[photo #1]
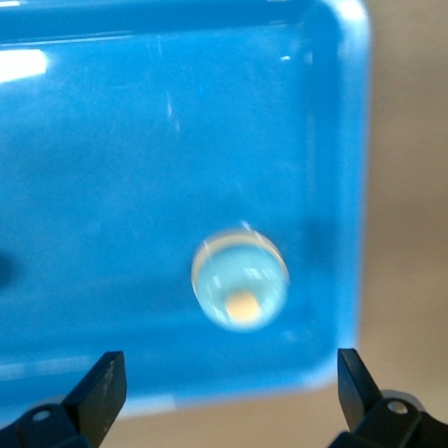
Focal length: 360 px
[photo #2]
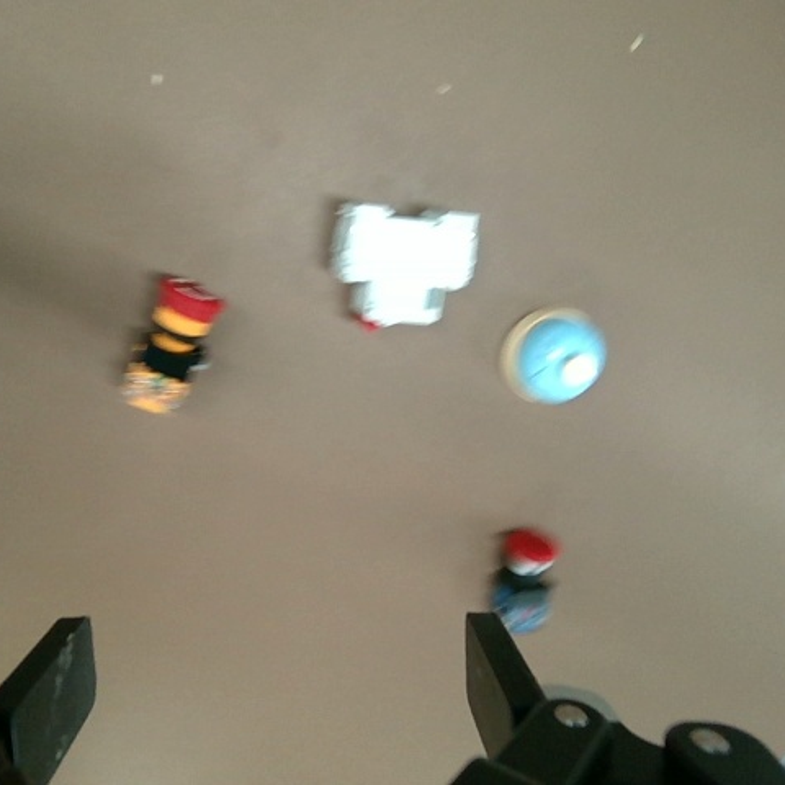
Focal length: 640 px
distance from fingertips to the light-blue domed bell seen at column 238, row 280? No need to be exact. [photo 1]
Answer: 61 millimeters
